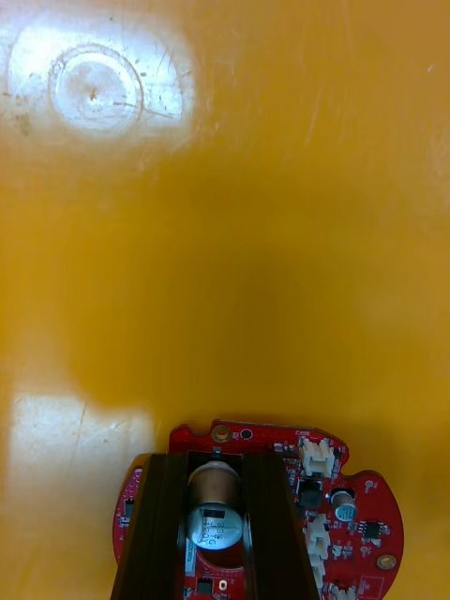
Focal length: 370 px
In the actual world, the board at (346, 506) is how far from the round can at (216, 506), in cm? No need to be exact.
Answer: 5 cm
In the actual world, the surface at (228, 518) is how far from the surface at (187, 41), in cm? No need to be exact.
Answer: 11 cm
In the actual world, the surface at (126, 97) is how far from the surface at (195, 294), in cm? No need to be exact.
Answer: 5 cm
In the actual world, the surface at (381, 530) is how far from the surface at (61, 476), in cm? No need to be exact.
Answer: 10 cm
how far behind the round can at (216, 506), depth-wise, is the surface at (381, 530), in cm? No need to be exact.
Answer: 2 cm
